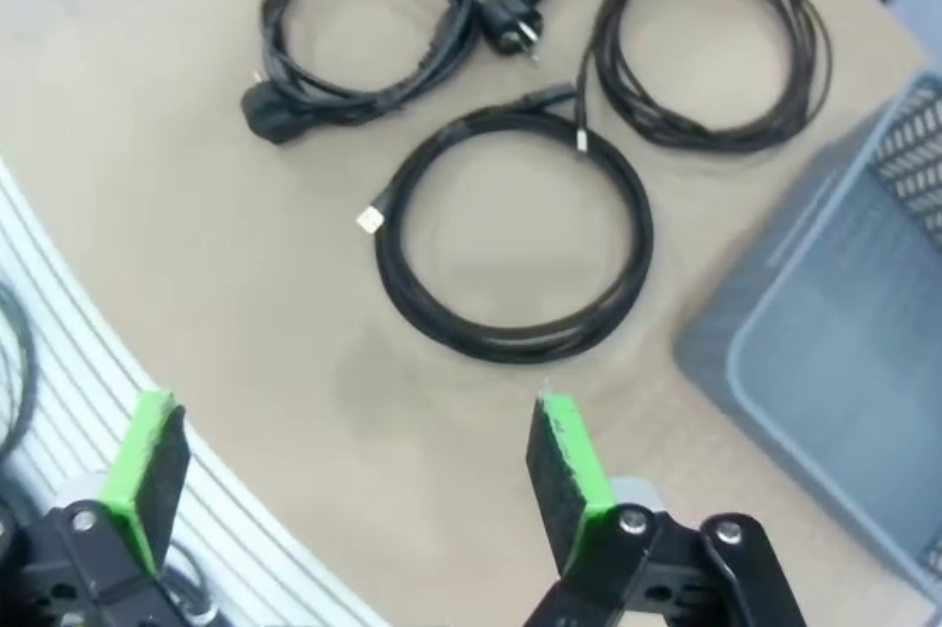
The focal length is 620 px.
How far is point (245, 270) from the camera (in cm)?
40.1
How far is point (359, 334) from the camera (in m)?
0.390
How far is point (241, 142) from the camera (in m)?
0.413
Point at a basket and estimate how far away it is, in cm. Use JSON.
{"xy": [845, 340], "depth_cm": 36.1}
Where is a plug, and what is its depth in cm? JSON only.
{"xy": [270, 120], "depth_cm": 37.9}
